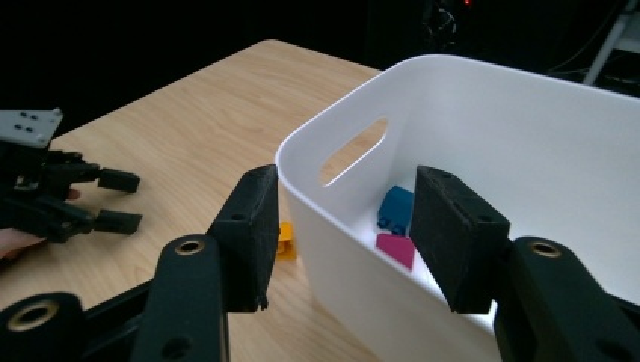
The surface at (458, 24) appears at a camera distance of 1.722 meters.
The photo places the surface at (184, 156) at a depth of 0.437 meters.
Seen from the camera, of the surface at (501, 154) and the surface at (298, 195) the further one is the surface at (501, 154).
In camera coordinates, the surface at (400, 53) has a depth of 1.576 meters.
